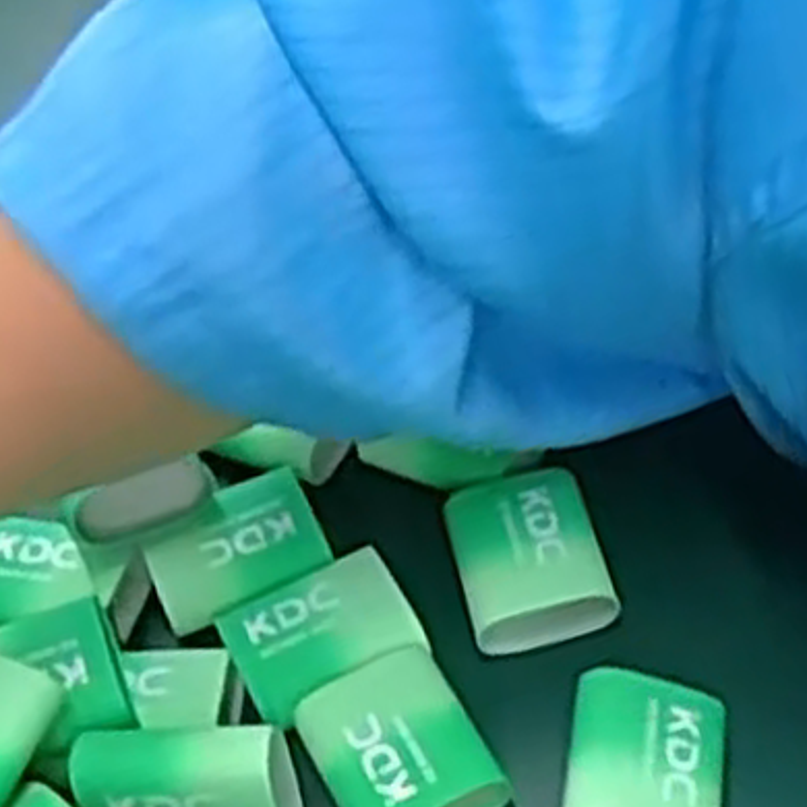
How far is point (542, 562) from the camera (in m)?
0.36
